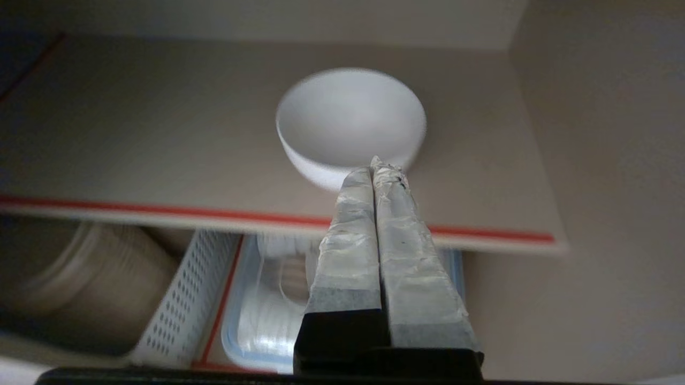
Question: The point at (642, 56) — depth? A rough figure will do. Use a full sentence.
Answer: The point at (642, 56) has a depth from the camera of 21 cm.

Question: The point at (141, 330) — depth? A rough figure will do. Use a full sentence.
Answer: The point at (141, 330) has a depth from the camera of 45 cm.

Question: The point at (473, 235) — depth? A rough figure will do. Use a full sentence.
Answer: The point at (473, 235) has a depth from the camera of 27 cm.

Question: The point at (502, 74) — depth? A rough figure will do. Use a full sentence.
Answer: The point at (502, 74) has a depth from the camera of 40 cm.

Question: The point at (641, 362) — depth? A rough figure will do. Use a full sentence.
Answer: The point at (641, 362) has a depth from the camera of 19 cm.

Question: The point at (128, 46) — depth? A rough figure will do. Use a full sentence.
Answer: The point at (128, 46) has a depth from the camera of 45 cm.

